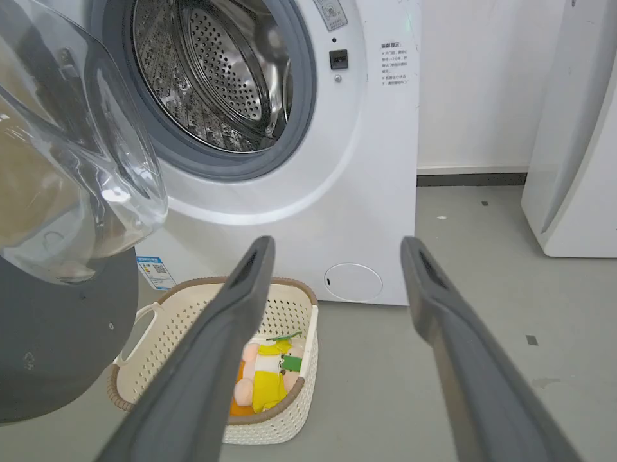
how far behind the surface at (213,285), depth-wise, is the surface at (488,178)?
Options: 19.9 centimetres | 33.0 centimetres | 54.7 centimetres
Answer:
33.0 centimetres
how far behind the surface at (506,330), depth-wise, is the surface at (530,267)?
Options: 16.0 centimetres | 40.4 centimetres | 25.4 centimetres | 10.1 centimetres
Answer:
10.1 centimetres
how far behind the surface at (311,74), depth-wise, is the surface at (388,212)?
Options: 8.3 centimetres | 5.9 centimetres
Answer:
8.3 centimetres
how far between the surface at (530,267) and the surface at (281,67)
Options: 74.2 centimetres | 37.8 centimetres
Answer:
74.2 centimetres
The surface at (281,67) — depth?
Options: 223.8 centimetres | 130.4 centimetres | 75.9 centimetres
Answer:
75.9 centimetres
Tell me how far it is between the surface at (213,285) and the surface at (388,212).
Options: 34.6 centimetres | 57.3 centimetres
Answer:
34.6 centimetres
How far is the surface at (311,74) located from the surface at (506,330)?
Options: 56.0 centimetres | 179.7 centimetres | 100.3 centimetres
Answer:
56.0 centimetres
